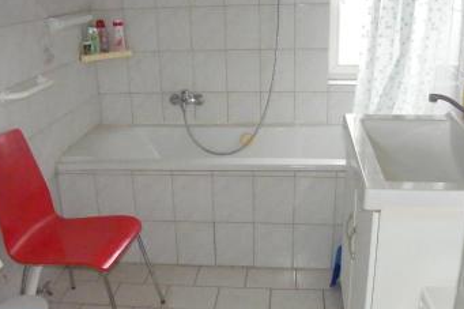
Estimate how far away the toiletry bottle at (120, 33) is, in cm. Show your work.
Edge pixels: (118, 19), (119, 51)
Real size ≈ 19.0 cm
Apparent size = √((119 - 118)² + (51 - 19)²) = 32 px
Focal length ≈ 560 px
Distance = focal length · real size / apparent size = 560 · 19.0 / 32 = 332.5 cm
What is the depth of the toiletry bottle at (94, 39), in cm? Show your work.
Edge pixels: (91, 25), (97, 53)
Real size ≈ 16.1 cm
Apparent size = √((97 - 91)² + (53 - 25)²) = 29 px
Distance = focal length · real size / apparent size = 560 · 16.1 / 29 = 310.9 cm
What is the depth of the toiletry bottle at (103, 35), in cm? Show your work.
Edge pixels: (100, 19), (105, 52)
Real size ≈ 19.6 cm
Apparent size = √((105 - 100)² + (52 - 19)²) = 33 px
Distance = focal length · real size / apparent size = 560 · 19.6 / 33 = 332.6 cm
